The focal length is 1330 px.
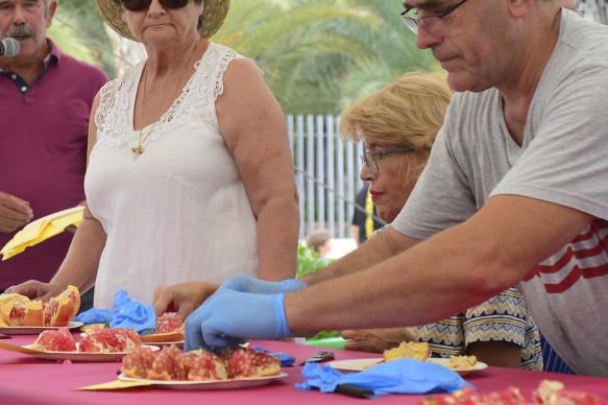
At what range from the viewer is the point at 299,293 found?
2016mm

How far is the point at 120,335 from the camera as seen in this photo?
99.8 inches

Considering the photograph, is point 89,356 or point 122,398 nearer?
point 122,398

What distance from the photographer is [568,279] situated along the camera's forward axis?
217 cm

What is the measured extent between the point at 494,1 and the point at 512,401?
86cm

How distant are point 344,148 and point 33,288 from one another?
10202mm

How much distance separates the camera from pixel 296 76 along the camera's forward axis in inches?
781

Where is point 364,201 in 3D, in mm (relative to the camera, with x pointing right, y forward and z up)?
(418, 9192, 3)

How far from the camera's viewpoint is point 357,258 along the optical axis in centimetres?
263

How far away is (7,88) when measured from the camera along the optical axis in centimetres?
437

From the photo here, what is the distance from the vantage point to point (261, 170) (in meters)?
3.10

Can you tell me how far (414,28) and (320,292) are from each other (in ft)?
1.96

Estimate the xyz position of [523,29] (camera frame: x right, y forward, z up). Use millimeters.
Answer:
(365, 2195, 287)

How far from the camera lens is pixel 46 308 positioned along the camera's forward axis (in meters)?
3.04

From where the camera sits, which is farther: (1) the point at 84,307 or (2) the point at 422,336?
(1) the point at 84,307

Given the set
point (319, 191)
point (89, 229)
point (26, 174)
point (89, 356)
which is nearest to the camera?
point (89, 356)

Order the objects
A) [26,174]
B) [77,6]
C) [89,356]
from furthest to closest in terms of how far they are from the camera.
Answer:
[77,6]
[26,174]
[89,356]

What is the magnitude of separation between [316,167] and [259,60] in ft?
15.7

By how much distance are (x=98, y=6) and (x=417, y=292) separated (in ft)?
6.78

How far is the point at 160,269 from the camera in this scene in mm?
3139

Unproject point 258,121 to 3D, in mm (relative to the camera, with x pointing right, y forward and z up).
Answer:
(-107, 3113, 189)

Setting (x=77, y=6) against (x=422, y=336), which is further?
(x=77, y=6)

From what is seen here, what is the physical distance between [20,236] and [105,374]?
3.82 ft
